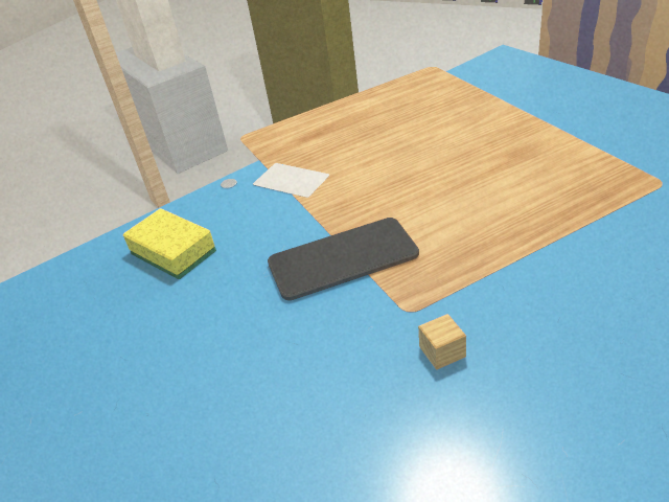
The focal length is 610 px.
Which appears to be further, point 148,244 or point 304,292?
point 148,244

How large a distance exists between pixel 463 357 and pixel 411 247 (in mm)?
150

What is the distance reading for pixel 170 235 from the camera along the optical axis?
0.674 m

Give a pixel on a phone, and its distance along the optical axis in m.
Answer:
[341, 257], 0.642 m

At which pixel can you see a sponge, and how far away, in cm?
(169,243), 66.4 cm

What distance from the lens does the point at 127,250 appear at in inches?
28.19

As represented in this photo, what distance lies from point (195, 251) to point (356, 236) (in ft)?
0.577

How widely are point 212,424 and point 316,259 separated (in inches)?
8.12

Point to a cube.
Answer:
[442, 341]

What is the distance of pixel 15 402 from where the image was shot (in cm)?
55.9

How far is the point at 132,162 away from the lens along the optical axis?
2395mm

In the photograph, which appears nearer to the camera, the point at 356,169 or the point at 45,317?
the point at 45,317

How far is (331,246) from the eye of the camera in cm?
65.9

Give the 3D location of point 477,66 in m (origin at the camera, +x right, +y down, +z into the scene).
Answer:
(0.227, -0.293, 0.974)

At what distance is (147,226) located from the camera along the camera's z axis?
69.4 centimetres

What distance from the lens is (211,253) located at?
2.255 ft

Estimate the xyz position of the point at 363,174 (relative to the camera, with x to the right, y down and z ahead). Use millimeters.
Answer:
(36, -97, 775)

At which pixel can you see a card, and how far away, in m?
[292,180], 0.783 m

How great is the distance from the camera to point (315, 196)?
2.464ft

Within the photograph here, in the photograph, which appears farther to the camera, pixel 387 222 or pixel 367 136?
pixel 367 136

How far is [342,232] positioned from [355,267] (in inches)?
2.40
